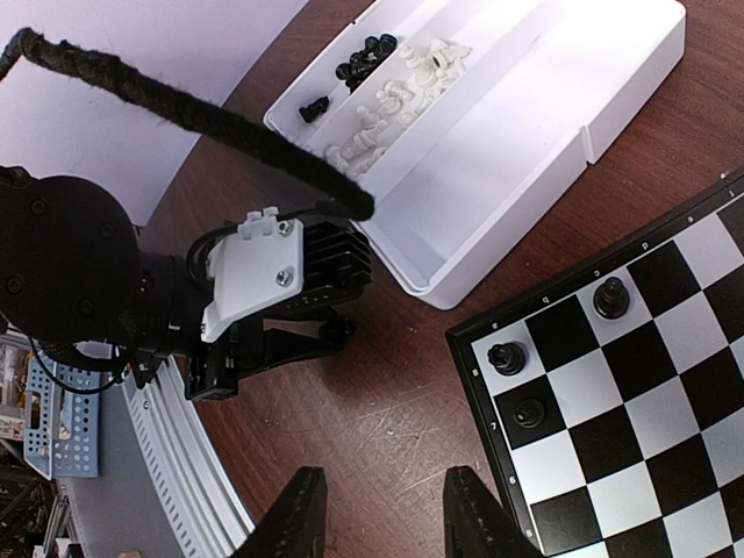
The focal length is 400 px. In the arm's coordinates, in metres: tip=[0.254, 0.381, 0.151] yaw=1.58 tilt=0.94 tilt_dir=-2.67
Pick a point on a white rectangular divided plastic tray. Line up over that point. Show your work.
White rectangular divided plastic tray: pixel (562, 72)
Going straight down, the gripper lands at: (505, 453)
Offset right in the image ≈ 0.082 m
Offset up in the image ≈ 0.246 m
Image right, in the arm's axes = (cos(yaw), sin(yaw)) = (cos(1.58), sin(1.58)) = (-0.009, 1.000)
Image up, in the arm's axes = (-sin(yaw), cos(yaw)) = (-1.000, -0.009)
Move = offset right × image right + offset up × image up = 0.082 × (-0.009, 1.000) + 0.246 × (-1.000, -0.009) = (-0.247, 0.080) m
Target = tip + move = (0.254, 0.381) + (-0.247, 0.080) = (0.007, 0.461) m
Distance to move = √((-0.247)² + 0.080²) = 0.260 m
Lined up to begin with (within 0.02 m)? 0.260 ≥ 0.02, so no
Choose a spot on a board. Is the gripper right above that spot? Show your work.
Board: pixel (629, 470)
Going straight down, the gripper lands at: (505, 453)
Offset right in the image ≈ 0.065 m
Offset up in the image ≈ -0.016 m
Image right, in the arm's axes = (cos(yaw), sin(yaw)) = (cos(1.58), sin(1.58)) = (-0.009, 1.000)
Image up, in the arm's axes = (-sin(yaw), cos(yaw)) = (-1.000, -0.009)
Move = offset right × image right + offset up × image up = 0.065 × (-0.009, 1.000) + (-0.016) × (-1.000, -0.009) = (0.015, 0.065) m
Target = tip + move = (0.254, 0.381) + (0.015, 0.065) = (0.269, 0.446) m
Distance to move = √(0.015² + 0.065²) = 0.067 m
Lined up (within 0.02 m)? 0.067 ≥ 0.02, so no
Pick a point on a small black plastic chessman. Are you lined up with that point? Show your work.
Small black plastic chessman: pixel (610, 295)
Going straight down, the gripper lands at: (505, 453)
Offset right in the image ≈ 0.066 m
Offset up in the image ≈ 0.071 m
Image right, in the arm's axes = (cos(yaw), sin(yaw)) = (cos(1.58), sin(1.58)) = (-0.009, 1.000)
Image up, in the arm's axes = (-sin(yaw), cos(yaw)) = (-1.000, -0.009)
Move = offset right × image right + offset up × image up = 0.066 × (-0.009, 1.000) + 0.071 × (-1.000, -0.009) = (-0.072, 0.065) m
Target = tip + move = (0.254, 0.381) + (-0.072, 0.065) = (0.182, 0.446) m
Distance to move = √((-0.072)² + 0.065²) = 0.097 m
Lined up (within 0.02 m)? 0.097 ≥ 0.02, so no
